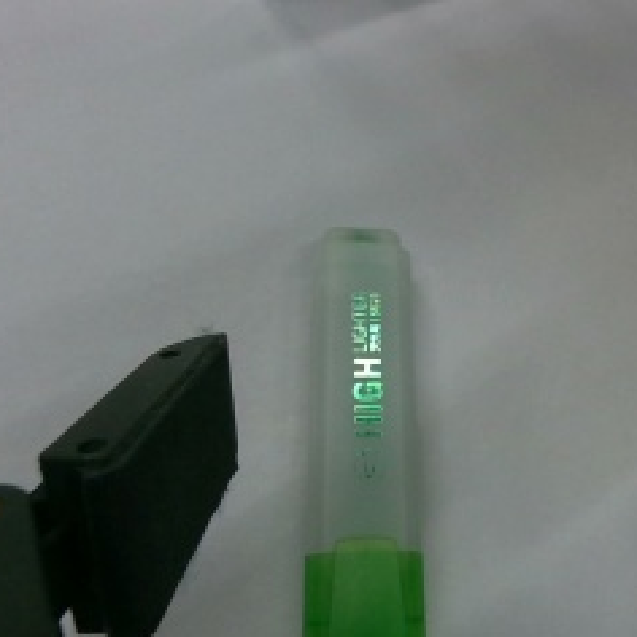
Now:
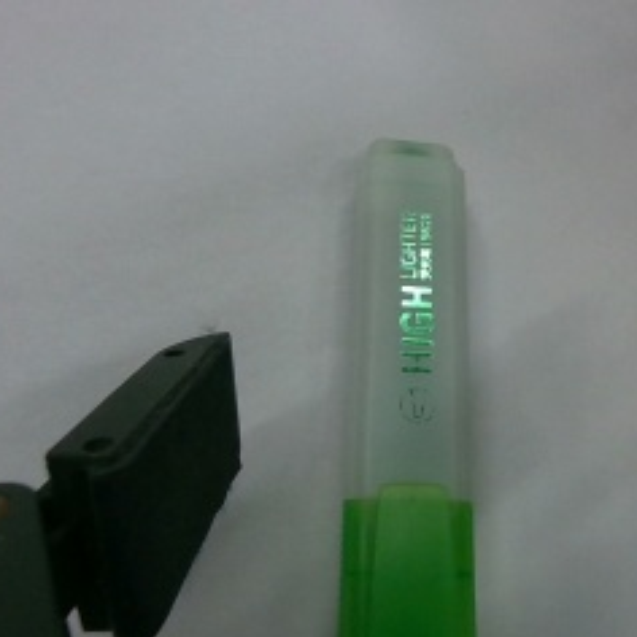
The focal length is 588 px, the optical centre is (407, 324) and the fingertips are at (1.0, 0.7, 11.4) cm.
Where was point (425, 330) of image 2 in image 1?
[374, 397]
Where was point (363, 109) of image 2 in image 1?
[320, 200]
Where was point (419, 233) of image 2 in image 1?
[369, 310]
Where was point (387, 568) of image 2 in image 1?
[343, 618]
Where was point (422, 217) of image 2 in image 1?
[371, 296]
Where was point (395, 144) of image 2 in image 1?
[348, 232]
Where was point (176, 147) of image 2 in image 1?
[153, 240]
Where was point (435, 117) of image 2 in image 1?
[383, 208]
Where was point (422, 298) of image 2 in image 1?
[371, 368]
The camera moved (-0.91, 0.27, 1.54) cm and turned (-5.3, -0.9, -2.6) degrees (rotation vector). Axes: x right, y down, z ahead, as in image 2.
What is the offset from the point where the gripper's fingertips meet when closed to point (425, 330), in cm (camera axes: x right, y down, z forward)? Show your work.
Same point in image 1: (374, 397)
Lens distortion: small
Corrected for the turn = (374, 397) rotated by (5.3, 0.9, 2.6) degrees = (381, 341)
Disparity in x = 381 − 425 = -44 px
Pixels from centre = 381 − 407 = -26 px
Depth = (focal length × move right − pixels from centre × move ahead) ÷ disparity = (588 × (-0.91) − (-26) × 1.54) ÷ (-44) = (-535.08 − (-40.04)) ÷ (-44) = -495.04 ÷ (-44) = 11.3 cm
Right of the camera = (x − centre x) × depth ÷ focal length = (425 − 407) × 11.3 ÷ 588 = 0.3 cm
Down from the camera = (y − centre y) × depth ÷ focal length = (330 − 324) × 11.3 ÷ 588 = 0.1 cm
From the fingertips = (right, down, depth) − fingertips = (0.3, 0.1, 11.3) − (1.0, 0.7, 11.4) = (-0.7, -0.6, -0.1) cm
Between the fingers? yes
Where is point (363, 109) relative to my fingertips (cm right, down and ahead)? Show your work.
Same point in image 1: (320, 200)
Lens distortion: small
Corrected for the turn = (320, 200) rotated by (5.3, 0.9, 2.6) degrees = (334, 139)
Disparity in y = 139 − 109 = 30 px
Pixels from centre = 139 − 324 = -185 px
Depth = (focal length × move down − pixels from centre × move ahead) ÷ disparity = (588 × 0.27 − (-185) × 1.54) ÷ 30 = (158.76 − (-284.9)) ÷ 30 = 443.66 ÷ 30 = 14.8 cm
Right of the camera = (x − centre x) × depth ÷ focal length = (363 − 407) × 14.8 ÷ 588 = -1.1 cm
Down from the camera = (y − centre y) × depth ÷ focal length = (109 − 324) × 14.8 ÷ 588 = -5.4 cm
From the fingertips = (right, down, depth) − fingertips = (-1.1, -5.4, 14.8) − (1.0, 0.7, 11.4) = (-2.1, -6.1, 3.4) cm
Between the fingers? no
